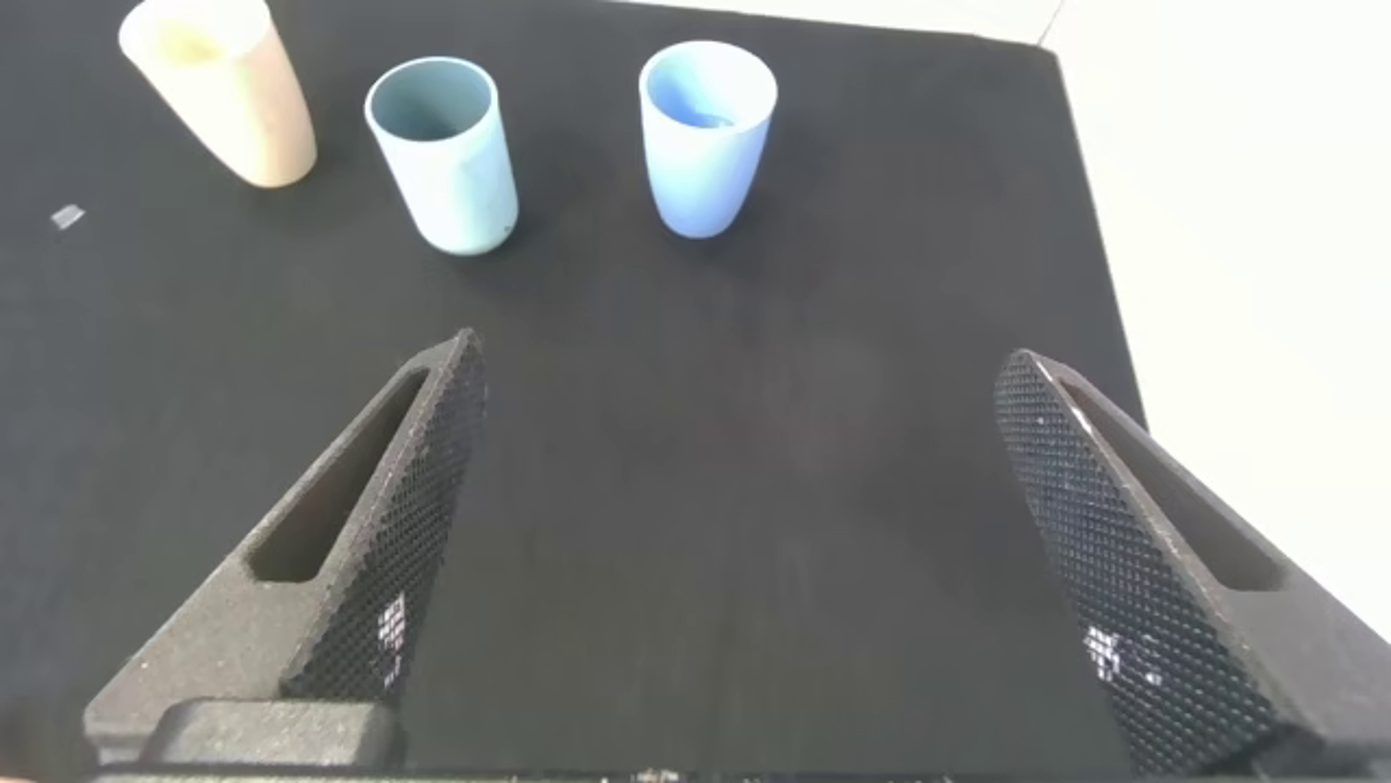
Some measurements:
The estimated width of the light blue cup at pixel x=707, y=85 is 3 inches.
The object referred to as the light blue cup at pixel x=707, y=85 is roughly 5 inches long.
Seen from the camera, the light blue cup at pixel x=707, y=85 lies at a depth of 17 inches.
